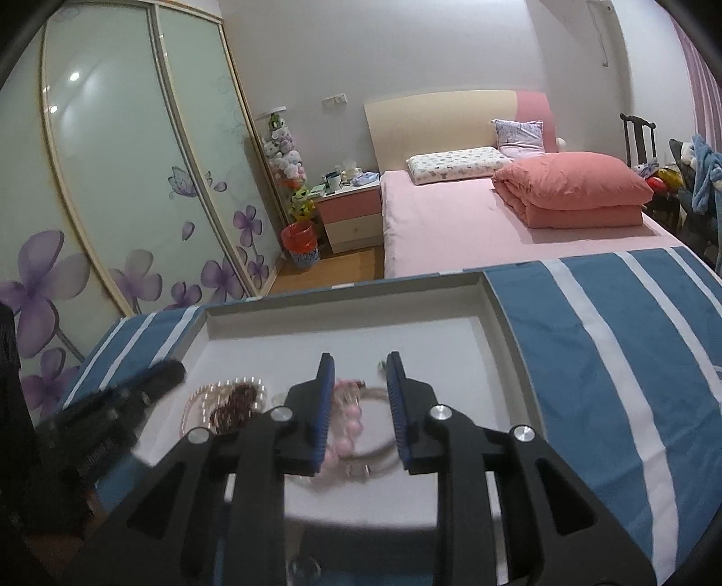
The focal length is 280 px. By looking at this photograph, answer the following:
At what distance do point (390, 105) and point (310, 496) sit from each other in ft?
6.90

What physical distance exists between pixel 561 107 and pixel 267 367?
8.601 ft

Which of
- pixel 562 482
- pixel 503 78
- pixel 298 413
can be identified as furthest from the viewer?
pixel 503 78

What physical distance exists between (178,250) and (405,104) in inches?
67.65

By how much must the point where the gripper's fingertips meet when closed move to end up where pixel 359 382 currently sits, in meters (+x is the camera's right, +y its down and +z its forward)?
(-0.001, 0.032, 0.077)

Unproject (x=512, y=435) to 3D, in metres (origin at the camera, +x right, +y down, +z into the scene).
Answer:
(0.045, 0.042, 0.065)

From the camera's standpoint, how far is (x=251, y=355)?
0.27 metres

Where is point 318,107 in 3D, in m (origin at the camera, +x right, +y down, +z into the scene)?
(-0.303, -1.386, 1.702)

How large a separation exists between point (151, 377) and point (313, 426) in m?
0.12

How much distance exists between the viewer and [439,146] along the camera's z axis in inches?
68.79

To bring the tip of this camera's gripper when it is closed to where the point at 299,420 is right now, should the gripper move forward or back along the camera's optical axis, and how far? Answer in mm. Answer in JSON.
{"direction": "back", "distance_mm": 51}

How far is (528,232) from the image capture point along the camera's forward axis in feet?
2.95

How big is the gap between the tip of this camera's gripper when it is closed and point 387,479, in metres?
0.08

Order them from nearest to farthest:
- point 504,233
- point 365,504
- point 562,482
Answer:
point 562,482 < point 365,504 < point 504,233

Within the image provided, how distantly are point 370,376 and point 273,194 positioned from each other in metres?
2.17

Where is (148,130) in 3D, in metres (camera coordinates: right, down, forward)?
(-1.007, -0.781, 0.854)

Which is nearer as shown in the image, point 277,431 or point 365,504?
point 277,431

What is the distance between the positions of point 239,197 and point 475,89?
1868 mm

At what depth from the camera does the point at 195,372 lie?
267 millimetres

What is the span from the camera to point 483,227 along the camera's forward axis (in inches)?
39.16

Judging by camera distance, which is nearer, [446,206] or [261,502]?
[261,502]

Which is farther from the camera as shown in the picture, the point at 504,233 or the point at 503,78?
the point at 503,78

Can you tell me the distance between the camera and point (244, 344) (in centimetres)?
28.9

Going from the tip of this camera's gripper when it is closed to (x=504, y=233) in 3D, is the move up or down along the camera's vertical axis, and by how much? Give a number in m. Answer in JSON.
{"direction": "up", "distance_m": 0.266}

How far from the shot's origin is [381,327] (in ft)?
0.86

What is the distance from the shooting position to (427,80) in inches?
59.66

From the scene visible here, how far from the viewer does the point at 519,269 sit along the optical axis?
27.8 cm
